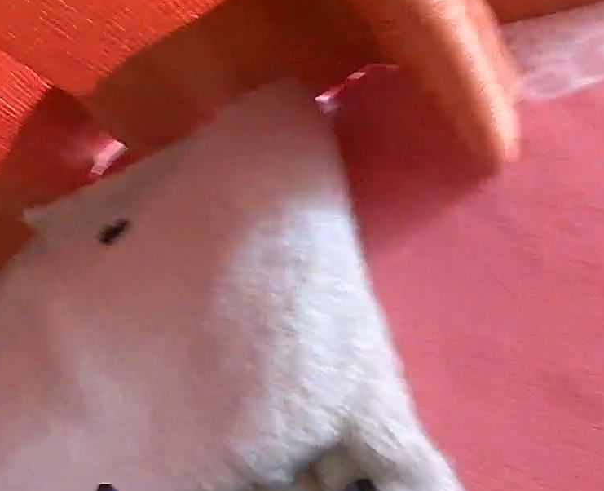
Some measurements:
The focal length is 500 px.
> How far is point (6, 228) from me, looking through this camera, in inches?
12.0 in or so.
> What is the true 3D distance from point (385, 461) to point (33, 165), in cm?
Around 28.9 cm.
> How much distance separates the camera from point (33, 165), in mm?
It's 291 mm away.
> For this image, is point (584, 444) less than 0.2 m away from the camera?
yes
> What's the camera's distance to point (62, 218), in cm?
The camera is 27.2 cm from point (62, 218).
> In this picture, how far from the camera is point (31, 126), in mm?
Looks like 275 mm.
